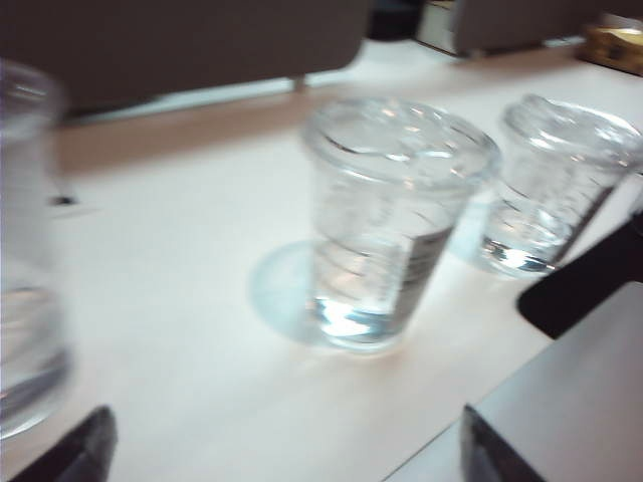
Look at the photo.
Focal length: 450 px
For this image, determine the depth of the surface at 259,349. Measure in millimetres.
260 millimetres from the camera.

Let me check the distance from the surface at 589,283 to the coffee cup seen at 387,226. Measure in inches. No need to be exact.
About 8 inches apart.

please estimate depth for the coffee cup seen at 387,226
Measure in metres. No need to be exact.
Around 0.21 metres.

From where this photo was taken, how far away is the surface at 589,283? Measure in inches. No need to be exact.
Approximately 13 inches.

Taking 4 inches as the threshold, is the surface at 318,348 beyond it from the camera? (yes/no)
Yes.

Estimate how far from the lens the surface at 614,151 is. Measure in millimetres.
I'd say 287 millimetres.

